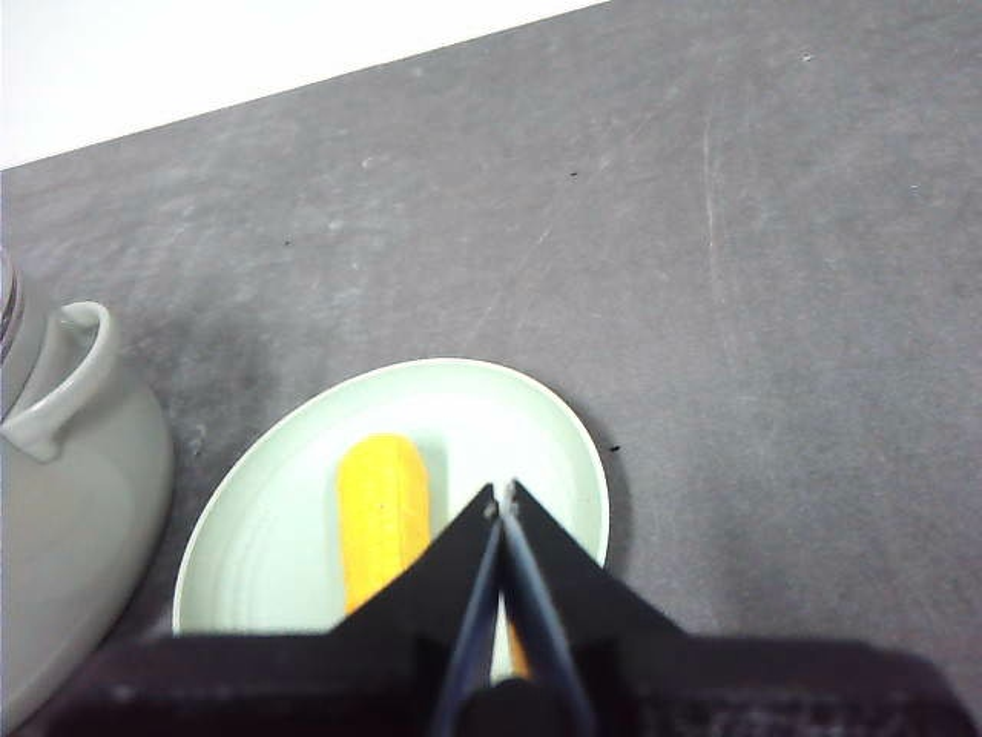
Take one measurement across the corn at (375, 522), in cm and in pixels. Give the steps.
Actual size ≈ 4.1 cm
Edges: (338, 524), (430, 520)
Apparent size = √((430 − 338)² + (524 − 520)²) = 92 px
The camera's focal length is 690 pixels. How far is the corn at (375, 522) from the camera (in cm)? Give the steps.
Distance from the camera = focal length × actual size ÷ apparent size = 690 × 4.1 ÷ 92 = 30.7 cm
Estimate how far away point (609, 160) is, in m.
0.506
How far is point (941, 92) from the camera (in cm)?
46.0
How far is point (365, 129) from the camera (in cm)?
63.5
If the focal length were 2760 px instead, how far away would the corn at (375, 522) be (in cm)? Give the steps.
Distance from the camera = focal length × actual size ÷ apparent size = 2760 × 4.1 ÷ 92 = 123.0 cm
